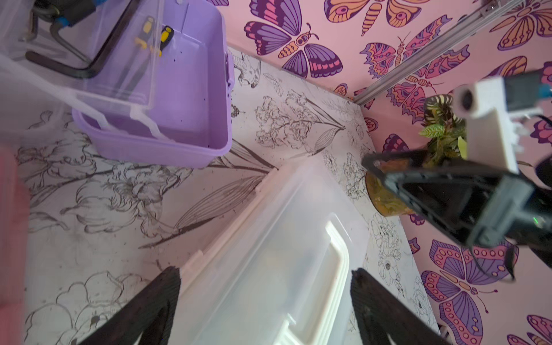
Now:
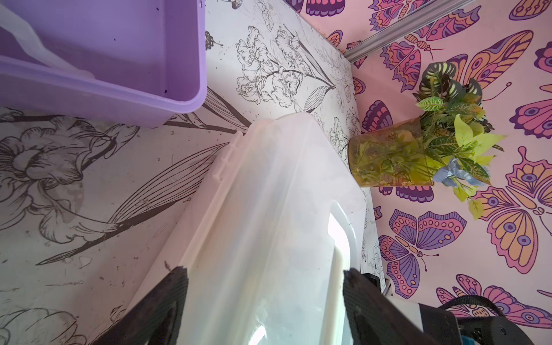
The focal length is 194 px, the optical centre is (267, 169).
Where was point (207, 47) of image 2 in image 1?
[234, 115]
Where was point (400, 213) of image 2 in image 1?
[439, 243]
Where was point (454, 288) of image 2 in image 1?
[529, 334]
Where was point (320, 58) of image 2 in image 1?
[327, 108]
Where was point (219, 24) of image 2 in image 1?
[242, 100]
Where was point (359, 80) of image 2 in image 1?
[371, 118]
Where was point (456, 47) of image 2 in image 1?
[455, 79]
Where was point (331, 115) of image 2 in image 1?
[343, 151]
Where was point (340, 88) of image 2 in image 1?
[351, 128]
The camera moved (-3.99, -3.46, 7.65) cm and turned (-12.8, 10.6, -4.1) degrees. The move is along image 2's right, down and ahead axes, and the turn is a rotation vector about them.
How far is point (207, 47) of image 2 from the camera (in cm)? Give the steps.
In image 1: (234, 115)
Lens distortion: small, but non-square pixels can throw off triangulation
Depth: about 25.0 cm
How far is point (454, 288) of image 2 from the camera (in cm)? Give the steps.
In image 1: (529, 334)
Lens distortion: small, but non-square pixels can throw off triangulation
Depth: about 52.9 cm
